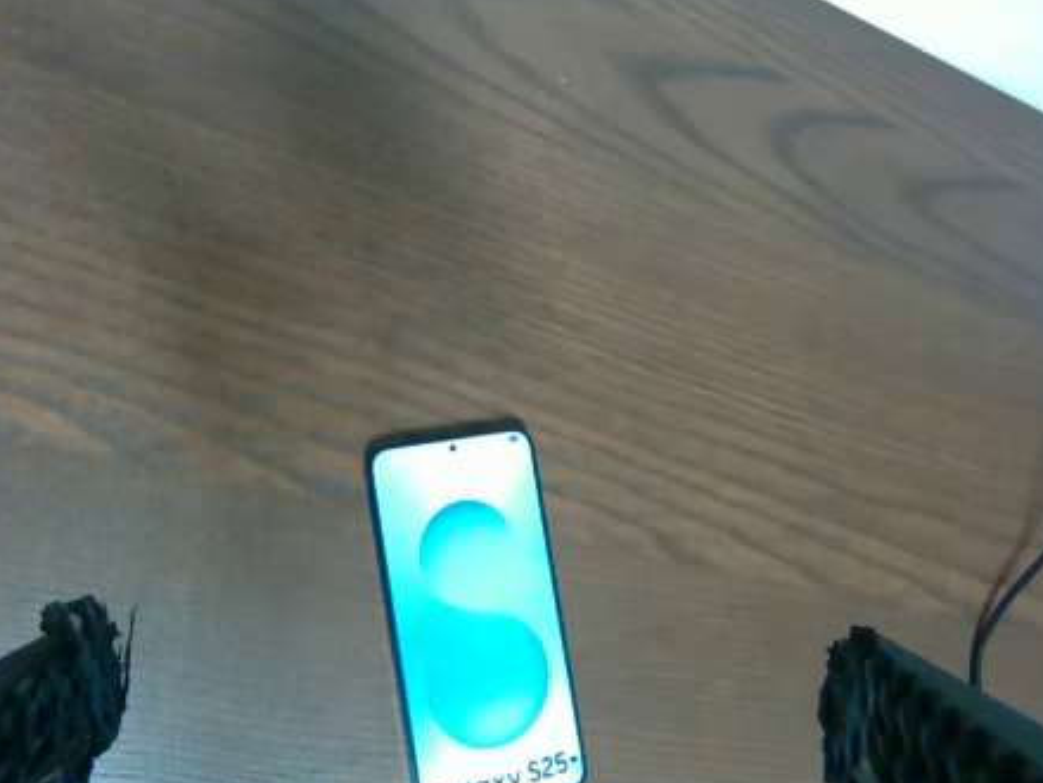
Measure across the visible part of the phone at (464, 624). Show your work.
Actual size ≈ 7.3 cm
Endpoints: (391, 636), (558, 609)
Size in the image = √((558 - 391)² + (636 - 609)²) = 169 px
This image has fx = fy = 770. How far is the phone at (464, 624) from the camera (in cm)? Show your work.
Distance from the camera = focal length × actual size / size in the image = 770 × 7.3 / 169 = 33.3 cm
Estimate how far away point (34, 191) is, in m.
0.293
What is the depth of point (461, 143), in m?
0.362
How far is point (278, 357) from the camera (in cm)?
31.7
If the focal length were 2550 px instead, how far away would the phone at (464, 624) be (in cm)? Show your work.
Distance from the camera = focal length × actual size / size in the image = 2550 × 7.3 / 169 = 110.1 cm
